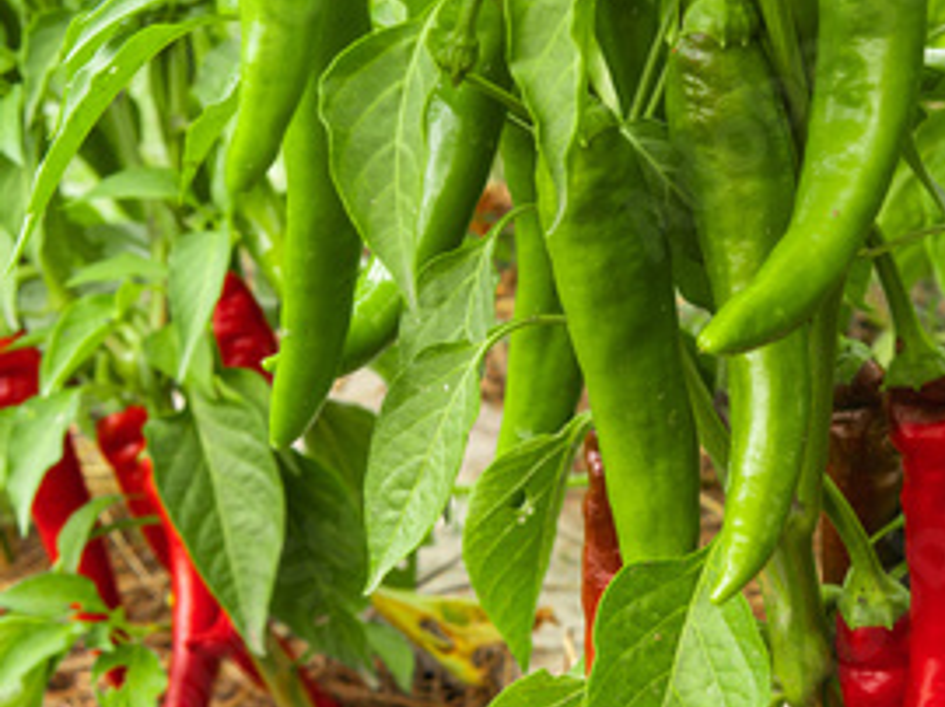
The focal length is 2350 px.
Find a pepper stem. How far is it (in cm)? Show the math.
Pixel: (911, 334)
Opposite edges: (876, 232), (925, 383)
Span in pixels = √((925 − 876)² + (383 − 232)²) = 159 px
Real span ≈ 3.9 cm
Distance from the camera = focal length × real span / span in pixels = 2350 × 3.9 / 159 = 57.6 cm
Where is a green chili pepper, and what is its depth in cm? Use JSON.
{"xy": [736, 243], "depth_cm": 52.2}
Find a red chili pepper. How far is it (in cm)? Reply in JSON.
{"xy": [936, 666], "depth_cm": 56.4}
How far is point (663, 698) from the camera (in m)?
0.541
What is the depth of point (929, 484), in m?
0.570
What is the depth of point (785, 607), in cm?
59.1
